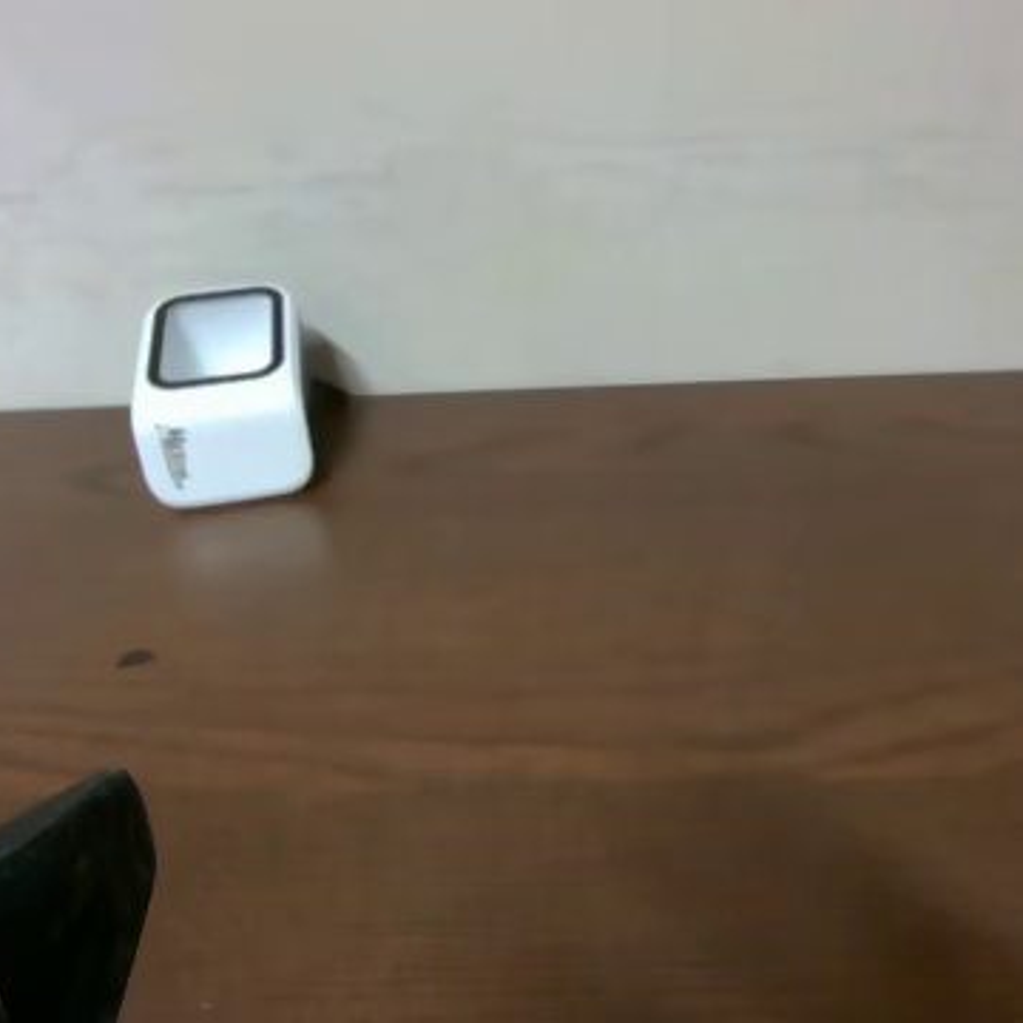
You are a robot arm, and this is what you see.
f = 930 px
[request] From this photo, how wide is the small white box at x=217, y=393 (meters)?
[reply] 0.085 meters.
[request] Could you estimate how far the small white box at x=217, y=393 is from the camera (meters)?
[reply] 0.470 meters.
